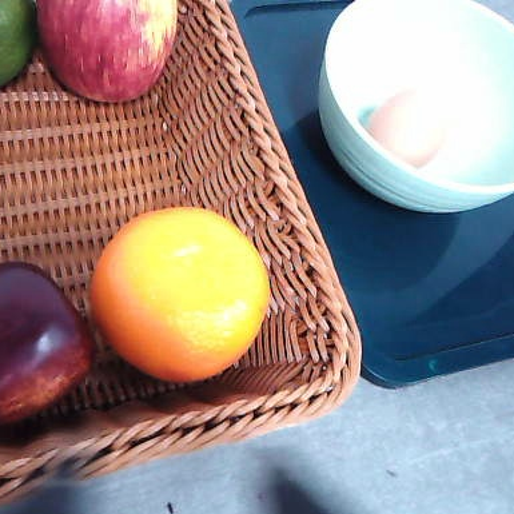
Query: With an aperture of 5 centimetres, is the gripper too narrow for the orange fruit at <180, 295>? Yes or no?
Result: Yes
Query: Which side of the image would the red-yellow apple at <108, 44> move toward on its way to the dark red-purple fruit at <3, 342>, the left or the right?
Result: Left
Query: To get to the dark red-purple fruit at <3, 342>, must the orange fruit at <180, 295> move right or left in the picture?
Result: Left
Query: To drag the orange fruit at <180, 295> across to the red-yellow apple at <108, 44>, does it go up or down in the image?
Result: Up
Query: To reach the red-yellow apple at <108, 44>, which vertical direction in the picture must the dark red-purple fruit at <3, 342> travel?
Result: Up
